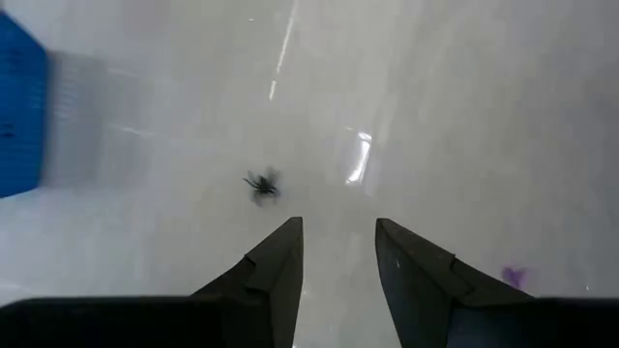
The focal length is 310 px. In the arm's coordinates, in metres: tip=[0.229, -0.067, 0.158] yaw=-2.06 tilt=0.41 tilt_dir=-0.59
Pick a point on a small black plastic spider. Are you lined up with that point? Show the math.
Small black plastic spider: pixel (265, 189)
Going straight down, the gripper lands at: (316, 211)
Gap right in the image ≈ -0.044 m
Gap up in the image ≈ 0.019 m
Image right, in the arm's axes = (cos(yaw), sin(yaw)) = (cos(-2.06), sin(-2.06)) = (-0.470, -0.883)
Image up, in the arm's axes = (-sin(yaw), cos(yaw)) = (0.883, -0.470)
Move = gap right × image right + gap up × image up = -0.044 × (-0.470, -0.883) + 0.019 × (0.883, -0.470) = (0.037, 0.030) m
Target = tip + move = (0.229, -0.067) + (0.037, 0.030) = (0.266, -0.037) m
Distance to move = √(0.037² + 0.030²) = 0.048 m
Lined up (within 0.02 m)? 0.048 ≥ 0.02, so no
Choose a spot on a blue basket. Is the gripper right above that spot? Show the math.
Blue basket: pixel (22, 52)
Going straight down, the gripper lands at: (316, 211)
Gap right in the image ≈ -0.230 m
Gap up in the image ≈ 0.127 m
Image right, in the arm's axes = (cos(yaw), sin(yaw)) = (cos(-2.06), sin(-2.06)) = (-0.470, -0.883)
Image up, in the arm's axes = (-sin(yaw), cos(yaw)) = (0.883, -0.470)
Move = gap right × image right + gap up × image up = -0.230 × (-0.470, -0.883) + 0.127 × (0.883, -0.470) = (0.220, 0.143) m
Target = tip + move = (0.229, -0.067) + (0.220, 0.143) = (0.449, 0.076) m
Distance to move = √(0.220² + 0.143²) = 0.262 m
Lined up (within 0.02 m)? 0.262 ≥ 0.02, so no
